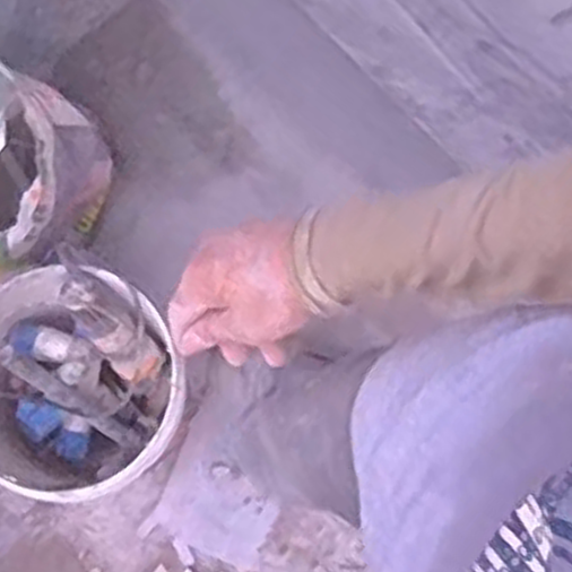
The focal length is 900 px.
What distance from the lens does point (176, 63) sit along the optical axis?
1606 millimetres

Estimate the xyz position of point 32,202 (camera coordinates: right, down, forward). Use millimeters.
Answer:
(-355, -116, 1232)

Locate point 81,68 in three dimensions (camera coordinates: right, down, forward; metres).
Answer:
(-0.358, -0.380, 1.559)

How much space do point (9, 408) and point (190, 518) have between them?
350 millimetres

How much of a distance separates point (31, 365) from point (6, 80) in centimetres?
40.0

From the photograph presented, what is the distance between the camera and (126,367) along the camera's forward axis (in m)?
1.361

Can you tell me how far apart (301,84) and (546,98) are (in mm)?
445

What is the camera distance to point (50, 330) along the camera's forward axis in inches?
50.63

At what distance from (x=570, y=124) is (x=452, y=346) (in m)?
0.493

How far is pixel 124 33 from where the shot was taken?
62.06 inches

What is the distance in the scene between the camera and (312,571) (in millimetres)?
1429

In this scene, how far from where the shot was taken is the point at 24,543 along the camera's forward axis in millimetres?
1475

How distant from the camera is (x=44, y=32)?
1.485 m

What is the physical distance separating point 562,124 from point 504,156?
2.61 inches

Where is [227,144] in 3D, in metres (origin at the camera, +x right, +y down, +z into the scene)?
(-0.108, -0.255, 1.629)

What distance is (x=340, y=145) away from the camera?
4.541 feet

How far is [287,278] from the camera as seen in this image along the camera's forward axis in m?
0.539

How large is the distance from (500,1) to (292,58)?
13.80 inches
